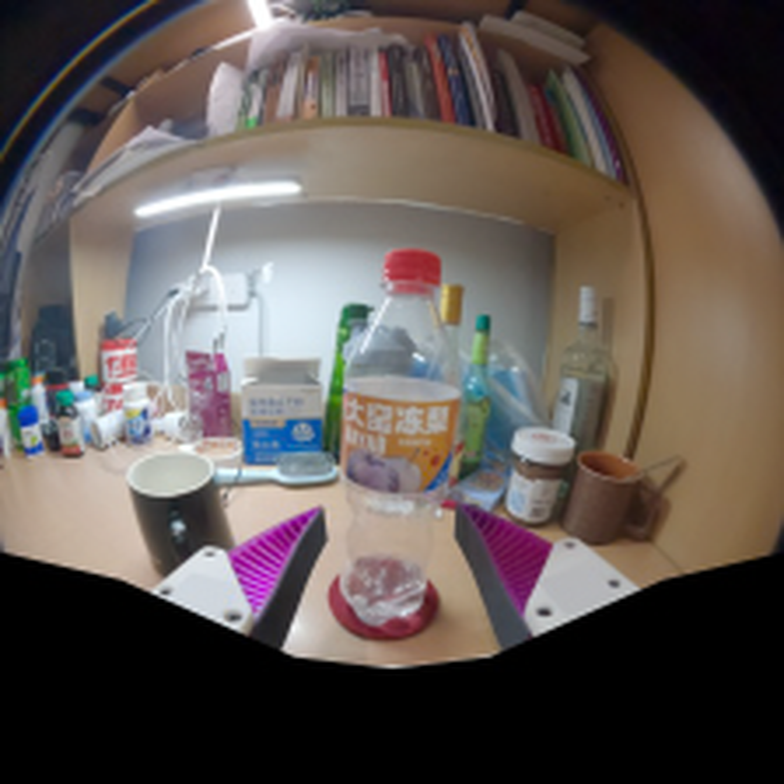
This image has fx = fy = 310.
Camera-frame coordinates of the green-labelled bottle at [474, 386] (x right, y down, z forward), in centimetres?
(11.0, -0.5, 41.1)
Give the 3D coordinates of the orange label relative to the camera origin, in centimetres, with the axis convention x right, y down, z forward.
(-0.3, 2.6, 14.0)
